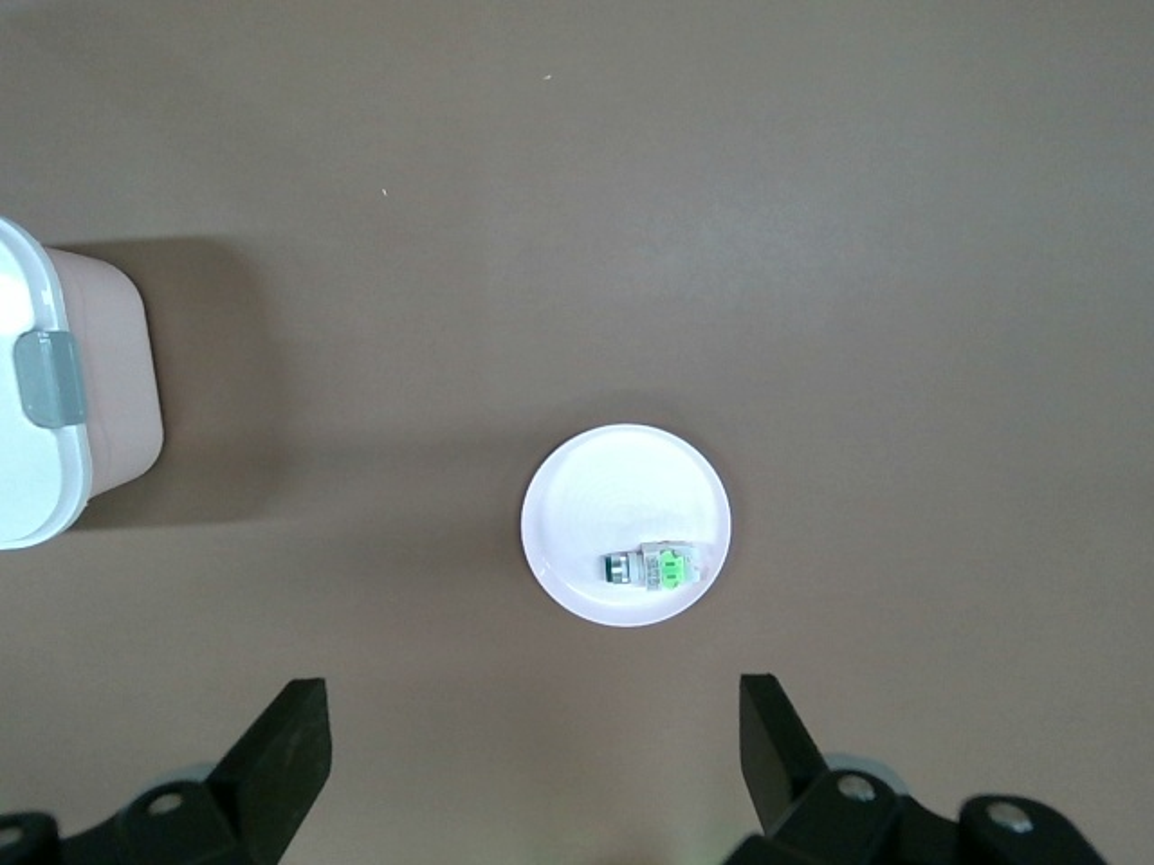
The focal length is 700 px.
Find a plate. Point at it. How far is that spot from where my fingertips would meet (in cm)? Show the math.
Where the fingertips would meet: at (535, 689), depth ≈ 16.4 cm
Plate: at (622, 487), depth ≈ 61.9 cm
Forward = object depth - fingertip depth = 61.9 - 16.4 = 45.5 cm
Right of the fingertips ≈ 4.8 cm
Down from the fingertips ≈ -1.4 cm
Straight-line distance = √(forward² + right² + down²) = √(45.5² + 4.8² + (-1.4)²) = 45.8 cm
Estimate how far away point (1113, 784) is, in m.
0.654
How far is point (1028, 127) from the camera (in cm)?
56.9
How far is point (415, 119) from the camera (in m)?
0.584
